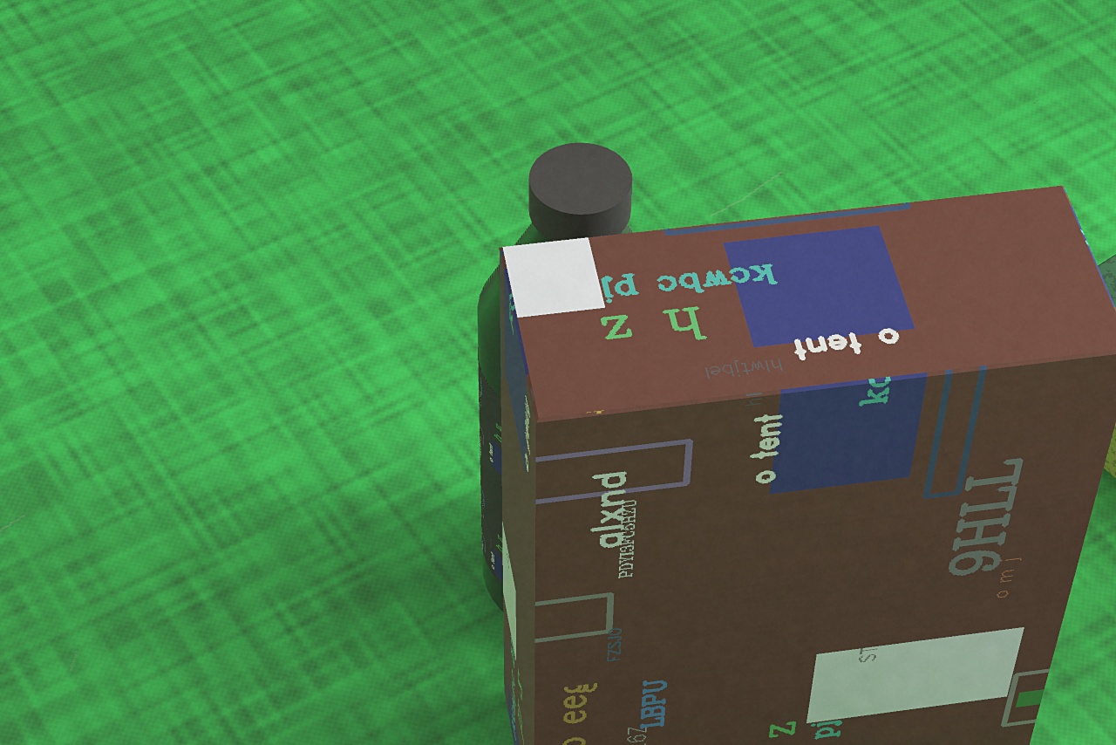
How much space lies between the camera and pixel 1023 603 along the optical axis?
72.8 cm

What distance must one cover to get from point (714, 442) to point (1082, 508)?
117mm

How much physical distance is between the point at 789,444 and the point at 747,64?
1.343 ft

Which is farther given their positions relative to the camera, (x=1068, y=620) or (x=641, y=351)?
(x=1068, y=620)

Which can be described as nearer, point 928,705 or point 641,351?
point 641,351

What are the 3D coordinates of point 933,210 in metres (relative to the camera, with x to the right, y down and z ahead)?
(0.102, -0.044, 0.684)

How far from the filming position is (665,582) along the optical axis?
0.692 m

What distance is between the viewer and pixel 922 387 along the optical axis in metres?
0.647

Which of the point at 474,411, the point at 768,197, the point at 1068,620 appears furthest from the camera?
the point at 768,197

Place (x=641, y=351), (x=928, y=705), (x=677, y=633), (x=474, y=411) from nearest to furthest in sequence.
(x=641, y=351) < (x=677, y=633) < (x=928, y=705) < (x=474, y=411)

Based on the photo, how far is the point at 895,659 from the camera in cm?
73.9

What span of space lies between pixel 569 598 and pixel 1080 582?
24.6 centimetres

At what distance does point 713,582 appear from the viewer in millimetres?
695

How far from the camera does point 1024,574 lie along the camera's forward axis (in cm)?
71.7

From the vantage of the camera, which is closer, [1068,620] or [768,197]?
[1068,620]

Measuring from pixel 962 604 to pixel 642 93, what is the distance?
1.186ft

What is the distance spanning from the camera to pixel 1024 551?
2.325 feet

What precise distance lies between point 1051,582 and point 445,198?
34.5 cm

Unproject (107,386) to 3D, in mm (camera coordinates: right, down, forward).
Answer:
(-164, 5, 916)

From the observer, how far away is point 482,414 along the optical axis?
0.790m

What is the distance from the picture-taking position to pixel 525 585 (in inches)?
28.02

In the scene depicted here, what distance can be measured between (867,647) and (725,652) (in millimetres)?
43

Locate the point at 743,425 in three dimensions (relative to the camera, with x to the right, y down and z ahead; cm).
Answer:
(4.8, 1.4, 64.7)
